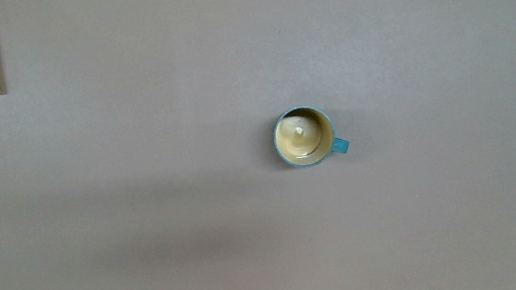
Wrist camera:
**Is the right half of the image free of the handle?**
no

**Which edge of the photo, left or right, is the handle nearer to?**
right

